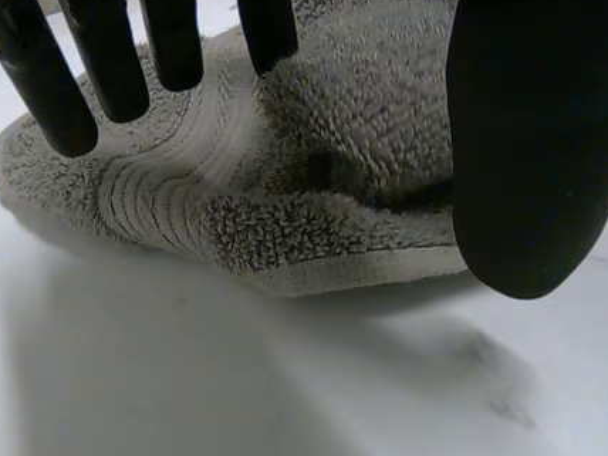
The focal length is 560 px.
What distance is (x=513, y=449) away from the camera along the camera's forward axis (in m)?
0.149

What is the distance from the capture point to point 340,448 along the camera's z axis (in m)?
0.149

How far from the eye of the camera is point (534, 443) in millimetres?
150

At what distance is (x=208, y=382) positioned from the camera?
0.542 ft

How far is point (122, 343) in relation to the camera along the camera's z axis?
17.8 centimetres
